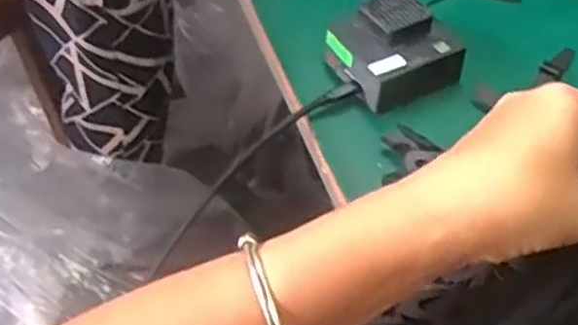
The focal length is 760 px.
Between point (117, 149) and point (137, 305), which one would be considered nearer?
point (137, 305)

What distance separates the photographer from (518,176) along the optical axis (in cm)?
29.1

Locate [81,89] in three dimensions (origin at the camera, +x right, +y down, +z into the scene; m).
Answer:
(-0.271, -0.096, 0.997)

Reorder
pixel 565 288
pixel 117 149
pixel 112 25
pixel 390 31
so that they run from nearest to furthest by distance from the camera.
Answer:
pixel 565 288 < pixel 390 31 < pixel 112 25 < pixel 117 149

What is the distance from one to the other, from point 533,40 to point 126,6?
50.2 centimetres

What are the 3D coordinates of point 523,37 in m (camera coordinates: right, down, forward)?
(0.190, -0.101, 0.610)

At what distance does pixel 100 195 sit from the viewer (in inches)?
42.94

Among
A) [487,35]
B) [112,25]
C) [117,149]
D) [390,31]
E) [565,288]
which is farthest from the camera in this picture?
[117,149]

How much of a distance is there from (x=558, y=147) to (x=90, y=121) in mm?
825

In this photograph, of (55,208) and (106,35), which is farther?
(55,208)

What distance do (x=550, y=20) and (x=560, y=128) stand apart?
342mm

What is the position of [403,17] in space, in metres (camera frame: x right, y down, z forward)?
(0.081, -0.103, 0.535)

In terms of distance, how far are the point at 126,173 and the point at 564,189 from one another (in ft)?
2.863

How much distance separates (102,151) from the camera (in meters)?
1.052

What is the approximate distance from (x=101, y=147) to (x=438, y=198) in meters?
0.828

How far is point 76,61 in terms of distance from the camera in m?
0.968

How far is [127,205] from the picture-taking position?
1.121 meters

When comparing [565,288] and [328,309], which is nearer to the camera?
[328,309]

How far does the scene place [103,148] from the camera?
1053mm

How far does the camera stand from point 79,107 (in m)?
1.055

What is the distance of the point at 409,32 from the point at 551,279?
0.249 meters

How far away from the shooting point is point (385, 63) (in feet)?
1.689

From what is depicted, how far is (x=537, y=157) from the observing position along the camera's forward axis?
0.968 feet
